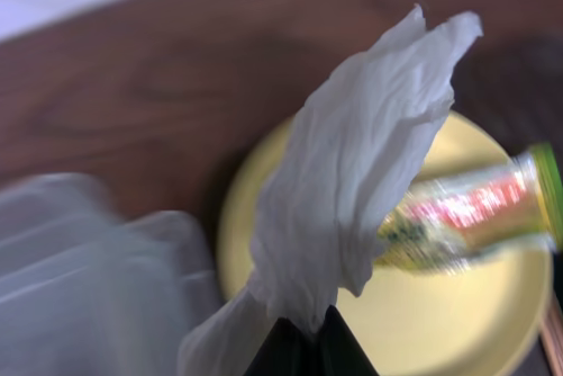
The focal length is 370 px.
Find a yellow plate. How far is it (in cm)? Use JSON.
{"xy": [443, 328], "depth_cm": 21.1}
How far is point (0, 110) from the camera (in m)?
0.294
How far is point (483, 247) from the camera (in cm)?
19.8
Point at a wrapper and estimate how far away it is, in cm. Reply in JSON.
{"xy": [468, 212], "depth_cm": 20.0}
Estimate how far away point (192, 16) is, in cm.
30.3
